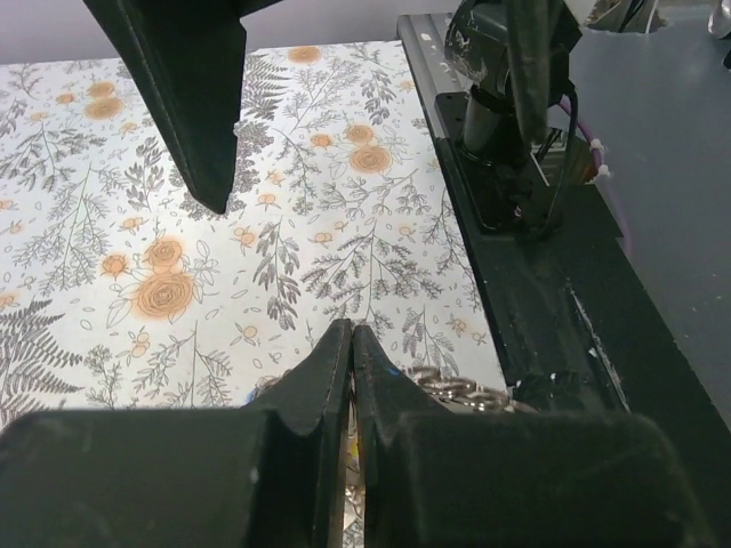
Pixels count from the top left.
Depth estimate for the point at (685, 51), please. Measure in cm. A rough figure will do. Close to 54 centimeters.
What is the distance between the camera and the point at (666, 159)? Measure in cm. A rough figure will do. The depth is 42 centimeters.
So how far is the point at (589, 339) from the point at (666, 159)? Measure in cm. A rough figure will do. Estimated: 23 centimeters.
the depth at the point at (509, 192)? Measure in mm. That's 387 millimeters.
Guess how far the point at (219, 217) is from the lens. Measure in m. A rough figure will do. I'd estimate 0.38 meters.
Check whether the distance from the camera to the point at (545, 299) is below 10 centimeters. no
